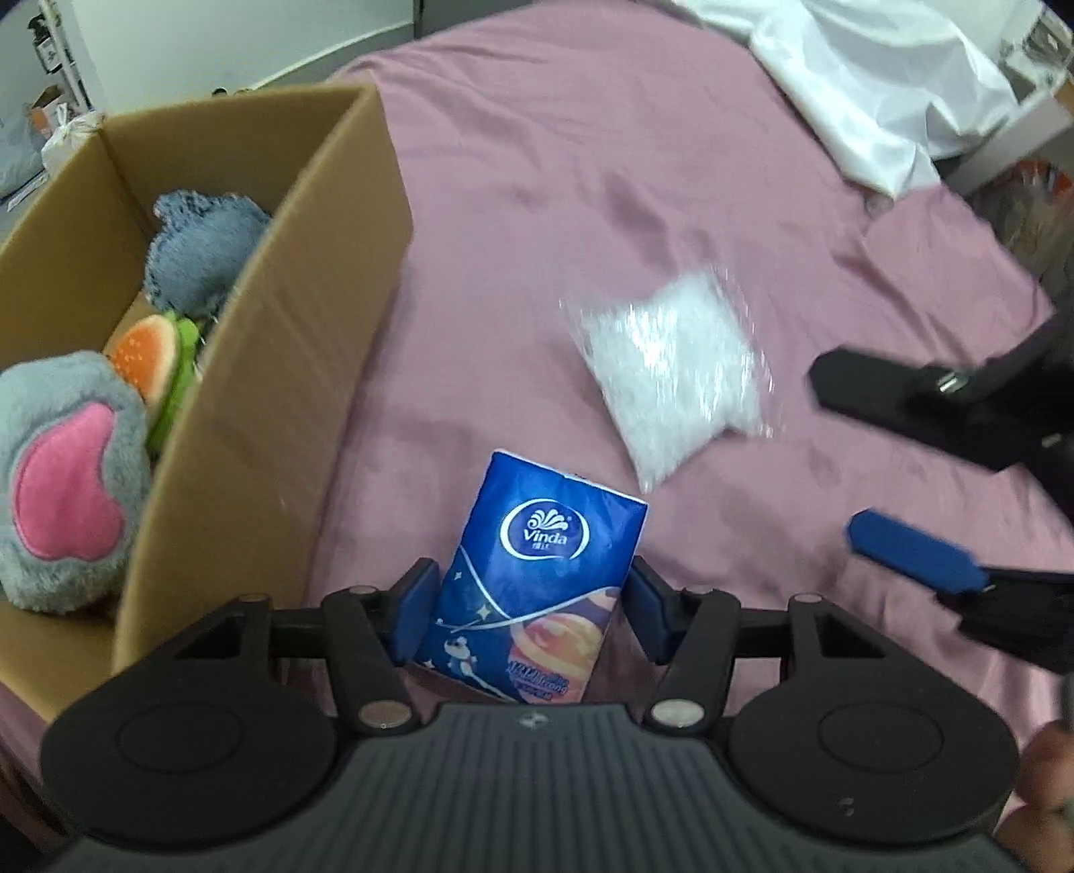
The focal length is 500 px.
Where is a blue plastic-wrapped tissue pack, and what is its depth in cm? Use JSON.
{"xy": [548, 571], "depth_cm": 12.8}
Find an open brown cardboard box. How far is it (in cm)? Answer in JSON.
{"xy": [268, 402], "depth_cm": 11.0}
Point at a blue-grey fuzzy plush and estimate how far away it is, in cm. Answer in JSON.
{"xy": [201, 248], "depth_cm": 16.0}
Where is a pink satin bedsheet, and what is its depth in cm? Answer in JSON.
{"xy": [537, 201], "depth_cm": 22.3}
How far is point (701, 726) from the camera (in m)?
0.056
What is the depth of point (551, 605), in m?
0.125
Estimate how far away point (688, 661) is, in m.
0.072
